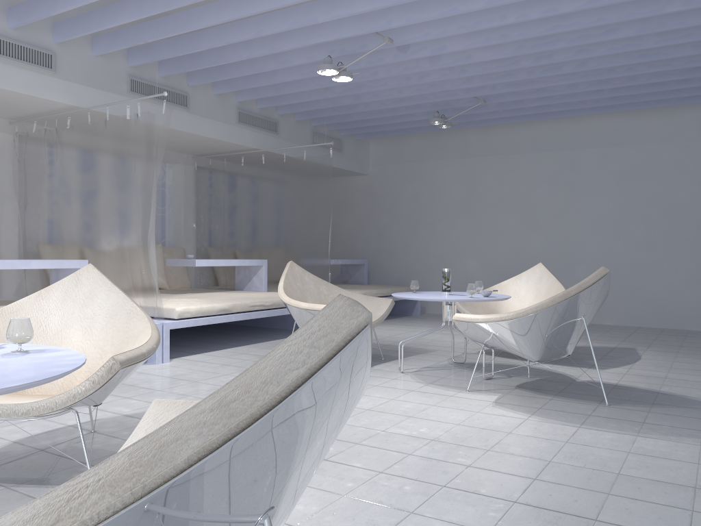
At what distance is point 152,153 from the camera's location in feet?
14.9

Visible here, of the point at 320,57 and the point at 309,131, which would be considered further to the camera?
the point at 309,131

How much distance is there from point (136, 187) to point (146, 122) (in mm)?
484

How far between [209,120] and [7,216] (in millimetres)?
2093

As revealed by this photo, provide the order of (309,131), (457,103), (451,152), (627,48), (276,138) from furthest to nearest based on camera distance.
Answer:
(451,152) → (309,131) → (276,138) → (457,103) → (627,48)

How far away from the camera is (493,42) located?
470cm

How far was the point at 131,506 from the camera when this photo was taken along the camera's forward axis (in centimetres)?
56

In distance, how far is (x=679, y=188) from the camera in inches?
272

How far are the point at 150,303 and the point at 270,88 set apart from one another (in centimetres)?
284

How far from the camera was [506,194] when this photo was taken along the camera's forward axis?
26.1 feet

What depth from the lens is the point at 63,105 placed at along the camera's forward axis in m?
4.94

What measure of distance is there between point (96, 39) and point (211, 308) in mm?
2437

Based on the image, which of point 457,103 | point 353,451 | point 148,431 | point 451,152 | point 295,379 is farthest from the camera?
point 451,152

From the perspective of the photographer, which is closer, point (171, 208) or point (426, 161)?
point (171, 208)

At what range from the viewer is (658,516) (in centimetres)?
189

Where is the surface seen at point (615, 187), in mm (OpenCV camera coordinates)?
(3169, -904, 7252)

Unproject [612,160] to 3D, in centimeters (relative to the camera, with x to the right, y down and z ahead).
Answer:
(314, -123, 727)

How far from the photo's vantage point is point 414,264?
8.65m

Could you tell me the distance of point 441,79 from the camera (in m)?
5.68

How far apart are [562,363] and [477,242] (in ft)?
12.1

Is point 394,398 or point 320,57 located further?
point 320,57

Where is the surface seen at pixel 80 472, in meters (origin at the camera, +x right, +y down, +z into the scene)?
(-0.99, 0.77, 2.23)

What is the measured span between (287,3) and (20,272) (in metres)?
3.56
